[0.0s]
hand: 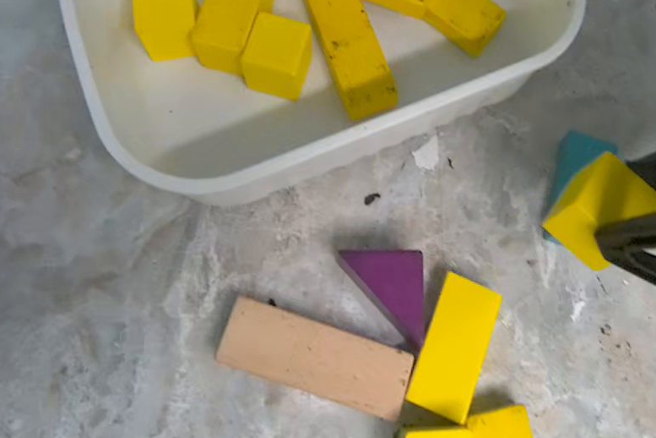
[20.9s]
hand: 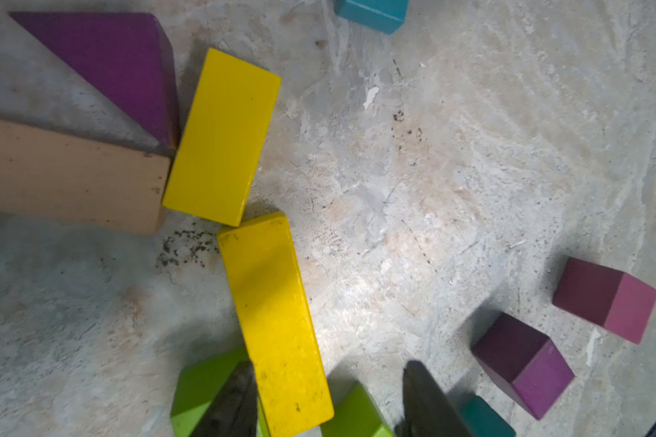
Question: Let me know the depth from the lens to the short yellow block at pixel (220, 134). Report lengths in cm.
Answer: 13.0 cm

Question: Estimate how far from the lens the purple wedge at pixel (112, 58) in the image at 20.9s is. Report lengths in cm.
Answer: 10.6 cm

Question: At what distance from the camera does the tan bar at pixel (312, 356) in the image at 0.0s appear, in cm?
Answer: 26.7 cm

